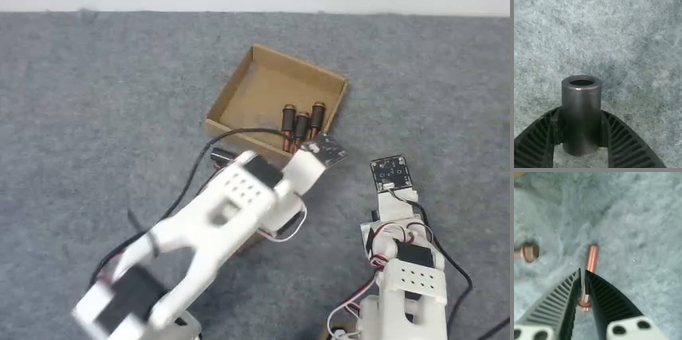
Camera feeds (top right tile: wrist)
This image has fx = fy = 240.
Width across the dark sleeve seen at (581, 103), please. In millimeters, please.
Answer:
Close to 19 millimeters.
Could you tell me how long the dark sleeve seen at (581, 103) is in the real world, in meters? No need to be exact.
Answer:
I'd say 0.04 meters.
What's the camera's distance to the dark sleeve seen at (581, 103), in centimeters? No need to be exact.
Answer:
Its depth is about 11 centimeters.
